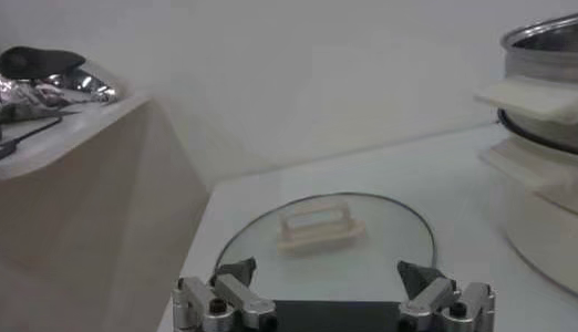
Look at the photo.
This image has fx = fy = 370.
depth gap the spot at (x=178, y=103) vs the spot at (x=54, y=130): 0.21m
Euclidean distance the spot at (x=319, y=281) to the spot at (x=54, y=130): 0.38m
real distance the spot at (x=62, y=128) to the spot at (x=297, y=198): 0.34m
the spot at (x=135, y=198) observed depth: 0.77m
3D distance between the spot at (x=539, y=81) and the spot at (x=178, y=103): 0.58m
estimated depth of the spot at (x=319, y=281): 0.42m
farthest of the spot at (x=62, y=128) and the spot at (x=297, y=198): the spot at (x=297, y=198)
